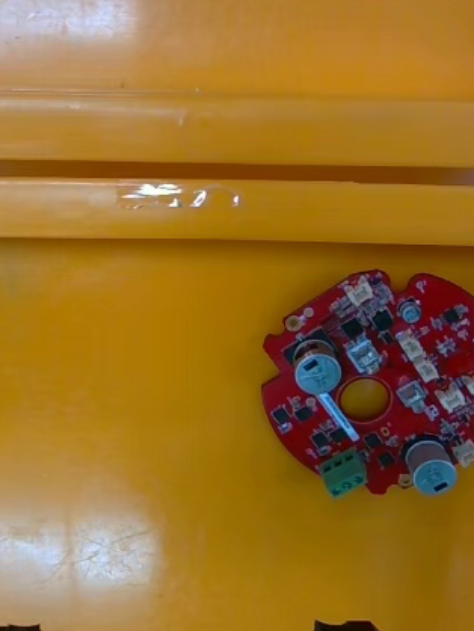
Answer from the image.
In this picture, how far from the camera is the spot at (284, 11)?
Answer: Approx. 202 millimeters
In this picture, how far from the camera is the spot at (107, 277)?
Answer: Approx. 219 millimeters
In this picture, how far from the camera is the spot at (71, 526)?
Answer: Approx. 246 millimeters
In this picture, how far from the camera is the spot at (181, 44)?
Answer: Approx. 201 millimeters
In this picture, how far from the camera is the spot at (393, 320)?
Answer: Approx. 219 millimeters
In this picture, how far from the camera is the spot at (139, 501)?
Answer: Approx. 245 millimeters
